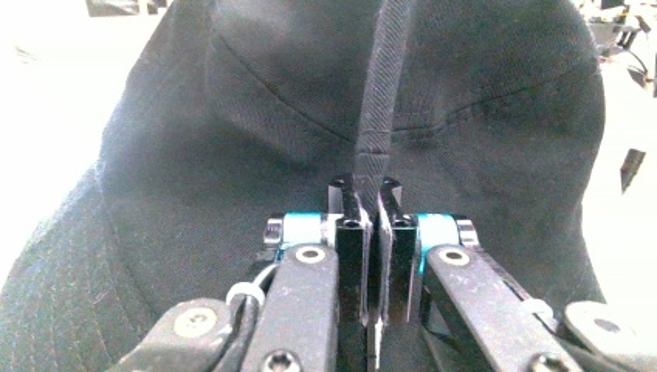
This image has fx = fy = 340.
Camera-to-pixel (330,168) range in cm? 14.4 centimetres
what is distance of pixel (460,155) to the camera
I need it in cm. 15.5 centimetres
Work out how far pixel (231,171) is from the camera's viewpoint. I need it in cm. 14.9 centimetres
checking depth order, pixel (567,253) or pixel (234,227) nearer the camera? Pixel (234,227)
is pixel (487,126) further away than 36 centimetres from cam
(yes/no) No
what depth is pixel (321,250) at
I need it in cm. 7.4 centimetres
